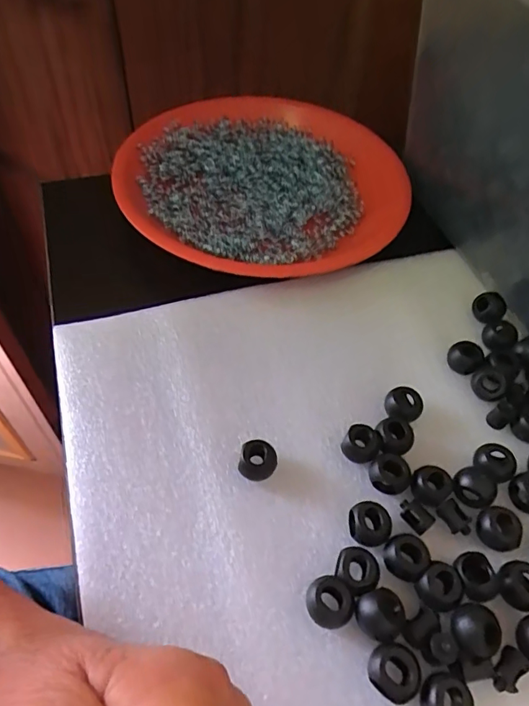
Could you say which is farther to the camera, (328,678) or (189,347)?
(189,347)

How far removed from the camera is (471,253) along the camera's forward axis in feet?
1.008

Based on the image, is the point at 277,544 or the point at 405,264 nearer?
the point at 277,544

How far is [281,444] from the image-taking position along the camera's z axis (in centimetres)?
23.2

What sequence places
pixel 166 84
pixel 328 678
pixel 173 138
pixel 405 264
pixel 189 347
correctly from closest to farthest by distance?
pixel 328 678 < pixel 189 347 < pixel 405 264 < pixel 173 138 < pixel 166 84

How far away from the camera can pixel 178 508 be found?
21.3 cm

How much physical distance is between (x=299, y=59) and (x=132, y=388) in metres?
0.322

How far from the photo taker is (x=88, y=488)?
214 millimetres

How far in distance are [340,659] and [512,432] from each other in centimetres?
13.3

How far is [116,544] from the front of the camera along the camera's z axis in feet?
0.657

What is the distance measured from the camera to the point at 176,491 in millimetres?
217

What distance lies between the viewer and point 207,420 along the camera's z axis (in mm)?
237

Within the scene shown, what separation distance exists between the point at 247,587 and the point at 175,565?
0.030 metres

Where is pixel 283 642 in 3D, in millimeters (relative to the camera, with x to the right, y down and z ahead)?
(7, 108, 185)

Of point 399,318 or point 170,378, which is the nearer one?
point 170,378

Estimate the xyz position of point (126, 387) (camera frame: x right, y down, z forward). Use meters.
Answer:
(-0.069, 0.017, 0.245)

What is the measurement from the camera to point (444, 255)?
0.316m

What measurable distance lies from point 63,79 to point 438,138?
0.967ft

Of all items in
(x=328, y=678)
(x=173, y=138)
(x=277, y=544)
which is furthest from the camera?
(x=173, y=138)

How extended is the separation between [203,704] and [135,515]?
0.104 m

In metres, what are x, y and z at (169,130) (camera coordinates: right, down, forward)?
(-0.067, -0.158, 0.347)

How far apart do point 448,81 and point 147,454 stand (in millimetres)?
262

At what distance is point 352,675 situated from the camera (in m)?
0.180
